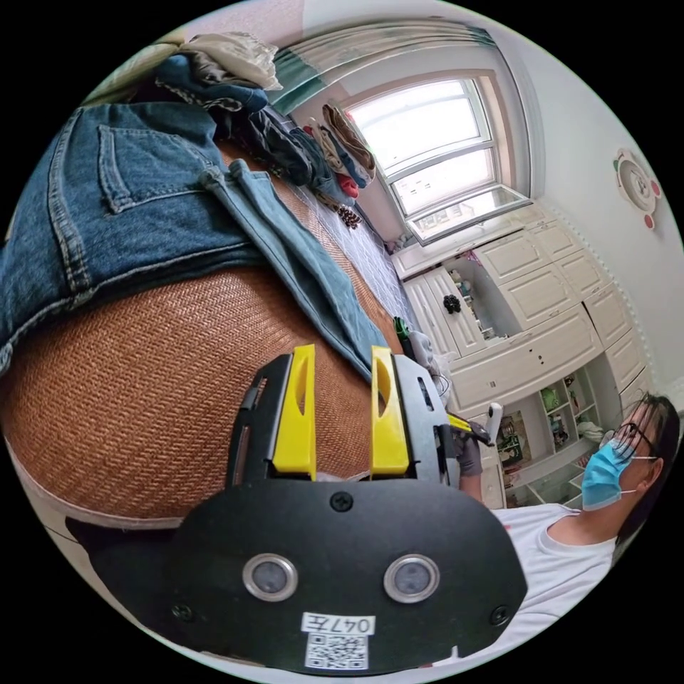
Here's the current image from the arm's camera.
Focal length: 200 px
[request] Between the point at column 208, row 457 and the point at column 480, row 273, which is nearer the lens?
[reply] point at column 208, row 457
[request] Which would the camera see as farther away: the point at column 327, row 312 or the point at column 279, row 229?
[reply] point at column 327, row 312
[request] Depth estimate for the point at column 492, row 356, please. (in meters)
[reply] 1.822
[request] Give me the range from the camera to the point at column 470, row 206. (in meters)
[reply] 2.456
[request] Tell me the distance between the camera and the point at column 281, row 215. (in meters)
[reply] 0.352
